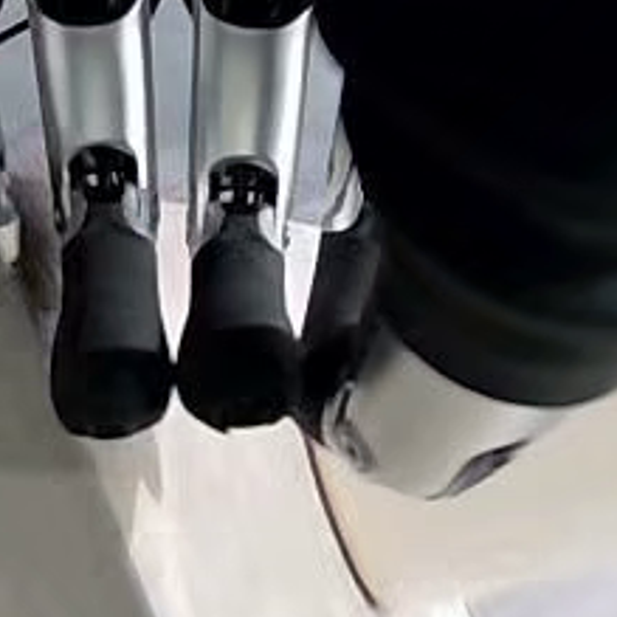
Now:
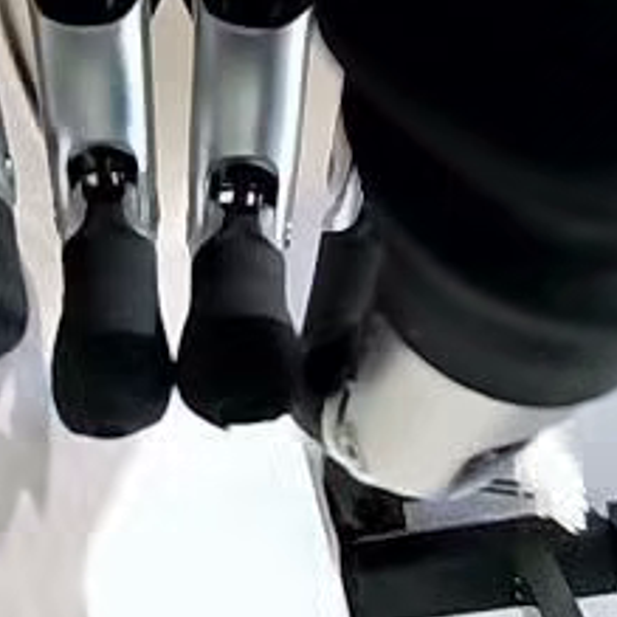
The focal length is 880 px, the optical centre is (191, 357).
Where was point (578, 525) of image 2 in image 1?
out of view
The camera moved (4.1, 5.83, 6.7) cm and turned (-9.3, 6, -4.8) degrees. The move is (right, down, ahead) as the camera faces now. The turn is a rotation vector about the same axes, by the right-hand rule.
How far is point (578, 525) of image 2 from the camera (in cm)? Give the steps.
Match in image 1: out of view, so can't triangulate
Estimated depth: about 49.9 cm
